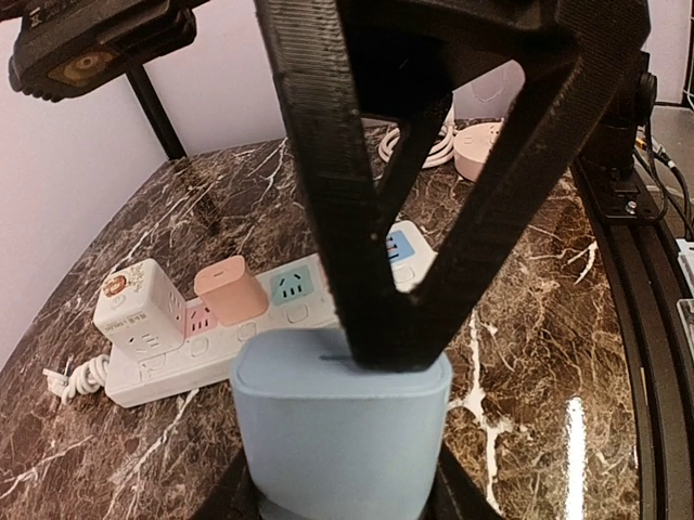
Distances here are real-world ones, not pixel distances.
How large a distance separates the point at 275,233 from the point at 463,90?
0.382 m

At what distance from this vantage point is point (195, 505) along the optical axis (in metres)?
0.208

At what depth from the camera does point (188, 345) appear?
0.278m

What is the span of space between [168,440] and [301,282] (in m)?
0.169

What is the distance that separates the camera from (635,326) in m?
0.213

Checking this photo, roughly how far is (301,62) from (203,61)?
2.293ft

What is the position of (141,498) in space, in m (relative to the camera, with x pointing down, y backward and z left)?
(0.181, -0.215, 0.149)

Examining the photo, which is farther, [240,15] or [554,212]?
[240,15]

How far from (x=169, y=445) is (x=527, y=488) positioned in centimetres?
25.4

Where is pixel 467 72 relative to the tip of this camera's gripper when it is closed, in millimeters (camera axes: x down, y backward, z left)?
(-114, -11, -39)

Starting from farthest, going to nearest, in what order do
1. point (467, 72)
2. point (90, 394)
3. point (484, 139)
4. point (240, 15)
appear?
1. point (240, 15)
2. point (484, 139)
3. point (90, 394)
4. point (467, 72)

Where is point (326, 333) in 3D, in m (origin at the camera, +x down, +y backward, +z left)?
(0.016, -0.080, 0.002)

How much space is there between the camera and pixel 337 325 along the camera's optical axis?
261mm

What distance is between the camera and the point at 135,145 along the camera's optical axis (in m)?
0.660

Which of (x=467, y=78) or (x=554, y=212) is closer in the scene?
(x=467, y=78)

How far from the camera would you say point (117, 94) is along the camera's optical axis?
1.972 ft

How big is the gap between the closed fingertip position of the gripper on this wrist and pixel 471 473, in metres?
0.140

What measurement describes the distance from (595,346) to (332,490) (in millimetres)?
238

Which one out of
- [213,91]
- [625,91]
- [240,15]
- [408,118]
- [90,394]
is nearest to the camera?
[408,118]

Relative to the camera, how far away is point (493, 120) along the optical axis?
0.464 meters

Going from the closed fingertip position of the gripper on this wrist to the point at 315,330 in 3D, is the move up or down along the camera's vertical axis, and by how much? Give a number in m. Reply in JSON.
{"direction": "up", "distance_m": 0.039}

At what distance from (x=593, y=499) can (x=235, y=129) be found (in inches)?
30.02

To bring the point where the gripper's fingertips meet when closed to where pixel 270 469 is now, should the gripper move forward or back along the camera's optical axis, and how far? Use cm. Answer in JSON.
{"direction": "back", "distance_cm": 2.8}

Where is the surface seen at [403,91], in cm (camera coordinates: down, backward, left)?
(-6.1, -12.3, -2.4)

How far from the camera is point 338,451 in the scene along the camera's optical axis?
6.1 cm

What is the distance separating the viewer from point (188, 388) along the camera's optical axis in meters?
0.274
